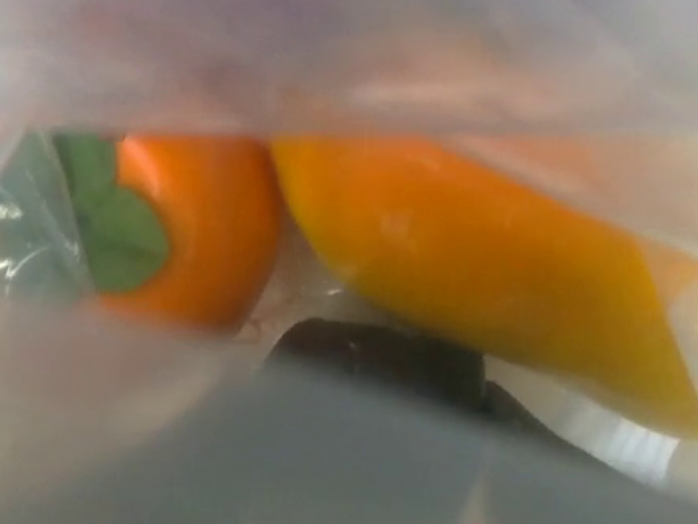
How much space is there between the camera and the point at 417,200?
116 millimetres

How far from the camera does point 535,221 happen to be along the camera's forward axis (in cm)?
11.2

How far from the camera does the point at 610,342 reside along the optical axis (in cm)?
11.3

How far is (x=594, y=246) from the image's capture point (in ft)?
0.363

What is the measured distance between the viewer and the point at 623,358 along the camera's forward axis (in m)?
0.114

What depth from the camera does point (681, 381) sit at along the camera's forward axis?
0.114 meters

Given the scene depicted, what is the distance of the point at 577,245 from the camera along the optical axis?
0.364ft

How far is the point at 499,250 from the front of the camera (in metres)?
0.113

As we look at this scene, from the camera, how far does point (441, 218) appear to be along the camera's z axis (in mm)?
115
